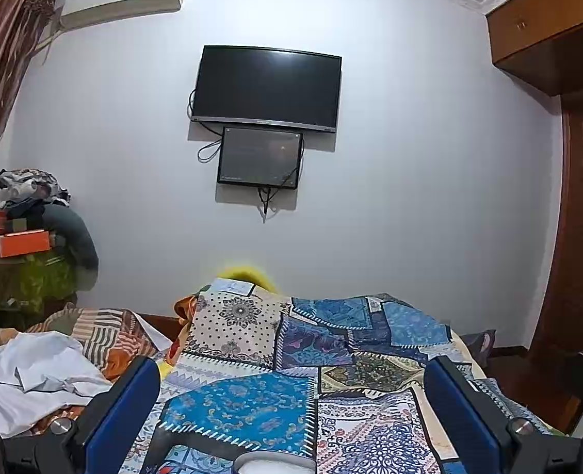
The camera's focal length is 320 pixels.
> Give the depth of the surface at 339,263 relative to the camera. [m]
1.68 m.
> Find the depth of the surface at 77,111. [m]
1.47 m.
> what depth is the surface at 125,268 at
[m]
1.60 m.
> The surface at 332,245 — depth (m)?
1.67 m.
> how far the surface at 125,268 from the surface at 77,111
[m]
1.00 m.
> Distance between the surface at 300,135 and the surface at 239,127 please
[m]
0.30 m.
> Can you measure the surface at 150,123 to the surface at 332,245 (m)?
1.19 m.
